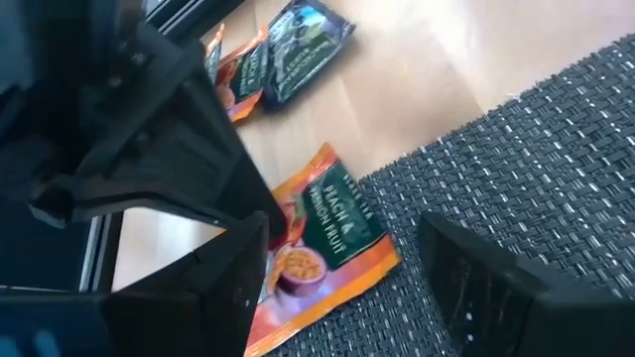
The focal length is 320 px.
Ranking the spot at pixel (434,214) and the orange-red flat square tea sachet at (317,243) by depth, the farther comes out as the orange-red flat square tea sachet at (317,243).
Between the spot at pixel (350,277) and the orange-red flat square tea sachet at (317,243), the distance is 1.9 centimetres.
The spot at pixel (557,215) lies at roughly 8.6 centimetres from the camera.
Between the spot at pixel (557,215) and the spot at pixel (141,215), the distance is 21.9 centimetres.
From the viewpoint of this photo, the spot at pixel (350,277) is 11.3 centimetres away.
The vector from the spot at pixel (261,202) to the spot at pixel (434,214) has a length of 6.5 centimetres.
The spot at pixel (141,215) appears at a camera distance of 21.1 centimetres.
